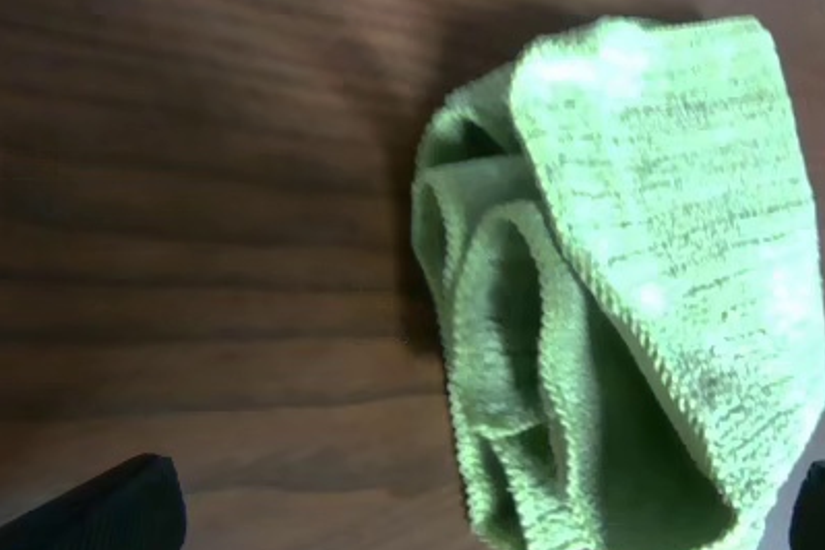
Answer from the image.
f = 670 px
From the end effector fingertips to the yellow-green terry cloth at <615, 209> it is 8.3 cm.
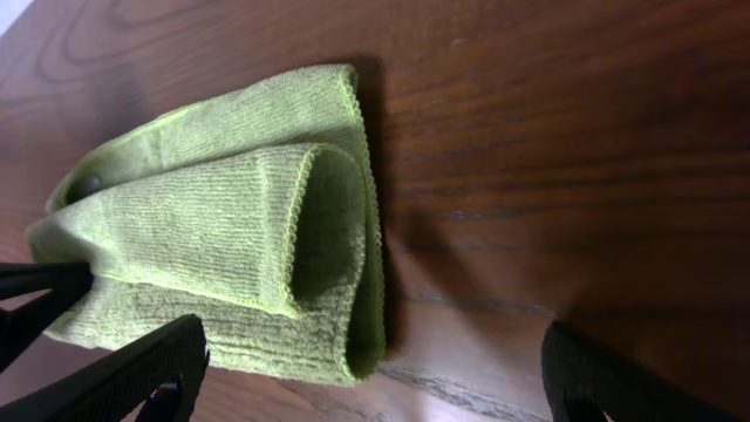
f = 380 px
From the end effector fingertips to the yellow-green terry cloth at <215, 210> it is 9.6 cm.
